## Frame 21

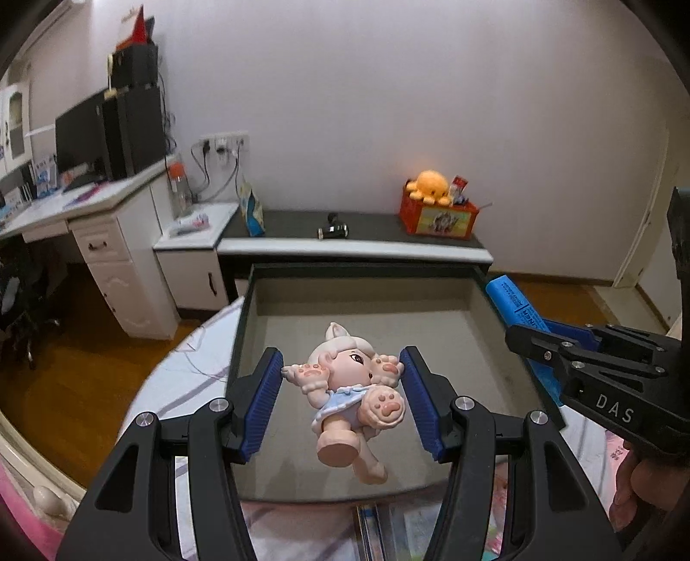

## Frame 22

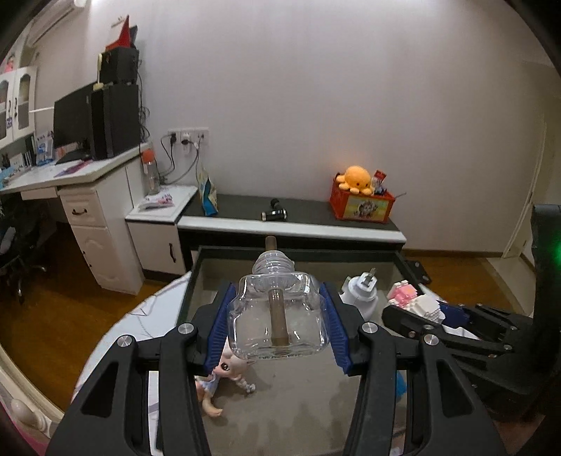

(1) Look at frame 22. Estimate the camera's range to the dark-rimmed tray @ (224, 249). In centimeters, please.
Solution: 26.1cm
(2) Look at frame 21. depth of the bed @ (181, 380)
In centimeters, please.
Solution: 22.3cm
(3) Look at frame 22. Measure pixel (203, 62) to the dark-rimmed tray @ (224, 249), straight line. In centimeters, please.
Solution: 111.6cm
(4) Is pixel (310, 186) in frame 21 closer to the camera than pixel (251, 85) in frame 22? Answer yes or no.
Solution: no
